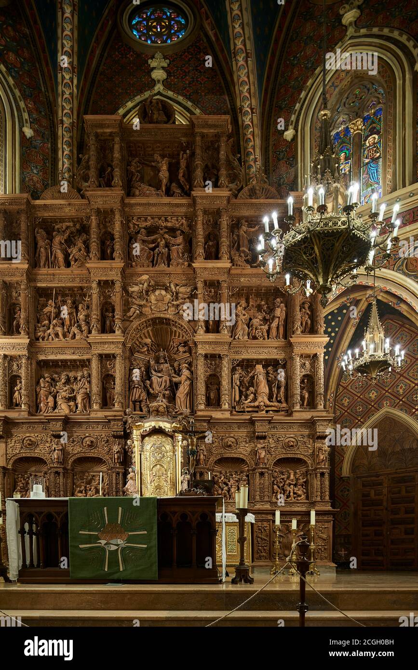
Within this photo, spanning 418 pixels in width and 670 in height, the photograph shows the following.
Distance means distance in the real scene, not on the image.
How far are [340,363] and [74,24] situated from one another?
10.8 meters

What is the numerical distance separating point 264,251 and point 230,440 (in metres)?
6.05

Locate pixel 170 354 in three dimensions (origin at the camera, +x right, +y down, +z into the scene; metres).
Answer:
(-0.88, 0.44, 16.34)

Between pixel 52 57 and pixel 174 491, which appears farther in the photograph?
pixel 52 57

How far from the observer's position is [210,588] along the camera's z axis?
936 cm

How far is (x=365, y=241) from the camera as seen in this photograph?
971 centimetres

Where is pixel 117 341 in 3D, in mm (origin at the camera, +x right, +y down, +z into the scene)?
(-2003, 132, 15578)

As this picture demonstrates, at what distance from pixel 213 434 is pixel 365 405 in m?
5.50

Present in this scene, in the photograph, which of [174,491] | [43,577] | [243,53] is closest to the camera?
[43,577]

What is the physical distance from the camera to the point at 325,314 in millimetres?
18781

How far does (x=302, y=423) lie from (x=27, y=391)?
595cm

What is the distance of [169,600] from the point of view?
360 inches

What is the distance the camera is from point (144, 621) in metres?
8.45

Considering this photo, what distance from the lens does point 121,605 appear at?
9.09 m

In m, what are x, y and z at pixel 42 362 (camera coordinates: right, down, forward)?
(-3.73, 0.62, 15.99)

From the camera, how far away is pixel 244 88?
1805 cm

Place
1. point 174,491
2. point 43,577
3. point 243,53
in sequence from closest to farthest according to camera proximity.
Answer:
1. point 43,577
2. point 174,491
3. point 243,53

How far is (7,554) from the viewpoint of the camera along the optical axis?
10.2m

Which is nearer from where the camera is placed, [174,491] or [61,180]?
[174,491]

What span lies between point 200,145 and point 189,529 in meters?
9.49

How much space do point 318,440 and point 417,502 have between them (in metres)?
3.98
